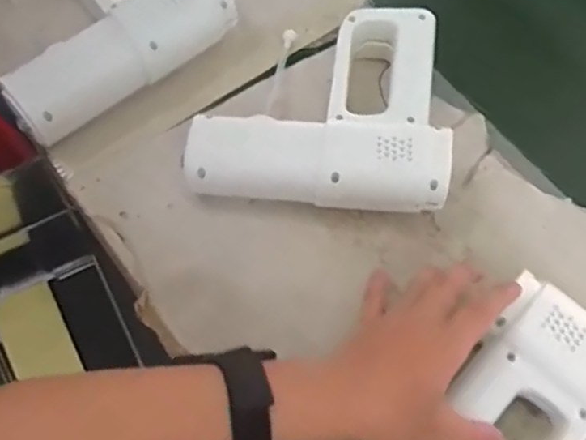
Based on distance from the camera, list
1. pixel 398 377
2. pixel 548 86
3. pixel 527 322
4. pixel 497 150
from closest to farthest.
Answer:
1. pixel 398 377
2. pixel 527 322
3. pixel 497 150
4. pixel 548 86

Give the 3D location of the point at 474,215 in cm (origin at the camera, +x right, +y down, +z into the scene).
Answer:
(15.7, -0.4, 54.3)

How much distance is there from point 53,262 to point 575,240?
3.260 feet

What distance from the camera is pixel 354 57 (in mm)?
575

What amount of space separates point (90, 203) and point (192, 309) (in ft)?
0.418

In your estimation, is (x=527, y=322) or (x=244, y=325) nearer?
(x=527, y=322)

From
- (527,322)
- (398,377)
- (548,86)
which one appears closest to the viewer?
(398,377)

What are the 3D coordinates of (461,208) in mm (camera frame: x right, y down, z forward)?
(146, -10, 545)

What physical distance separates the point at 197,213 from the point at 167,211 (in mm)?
26

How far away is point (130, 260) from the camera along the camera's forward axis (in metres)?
0.518

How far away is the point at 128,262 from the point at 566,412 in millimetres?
345

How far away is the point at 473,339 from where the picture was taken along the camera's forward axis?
42.1 cm

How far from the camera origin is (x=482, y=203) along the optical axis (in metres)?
0.548

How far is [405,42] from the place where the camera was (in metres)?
0.552

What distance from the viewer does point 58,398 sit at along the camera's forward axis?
0.354 metres

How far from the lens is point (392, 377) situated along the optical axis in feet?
1.350

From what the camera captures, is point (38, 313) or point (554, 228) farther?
point (38, 313)

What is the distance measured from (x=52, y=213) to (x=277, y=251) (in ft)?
2.116

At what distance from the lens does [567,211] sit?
1.783ft

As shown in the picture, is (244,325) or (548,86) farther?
(548,86)

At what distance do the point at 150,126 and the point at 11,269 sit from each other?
77.9 cm

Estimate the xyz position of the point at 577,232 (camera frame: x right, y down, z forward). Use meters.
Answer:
(0.241, 0.010, 0.533)

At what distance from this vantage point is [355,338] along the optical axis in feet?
1.398
